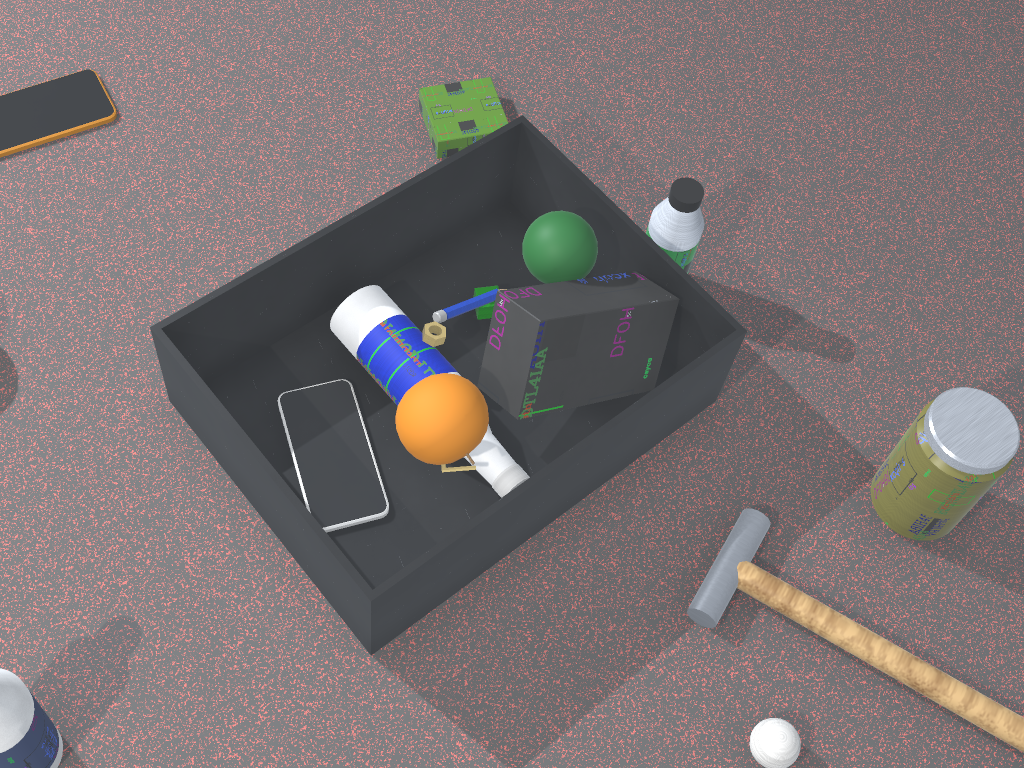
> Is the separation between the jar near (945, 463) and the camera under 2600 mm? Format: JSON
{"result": true}
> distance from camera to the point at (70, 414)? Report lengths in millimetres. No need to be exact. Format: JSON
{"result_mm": 1145}
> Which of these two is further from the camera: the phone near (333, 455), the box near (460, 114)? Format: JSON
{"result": "box"}
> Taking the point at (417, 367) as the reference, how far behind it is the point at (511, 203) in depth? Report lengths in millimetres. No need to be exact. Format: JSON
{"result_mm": 179}
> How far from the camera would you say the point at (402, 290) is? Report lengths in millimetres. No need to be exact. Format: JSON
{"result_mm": 1242}
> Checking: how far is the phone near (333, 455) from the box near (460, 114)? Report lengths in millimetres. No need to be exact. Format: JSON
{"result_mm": 405}
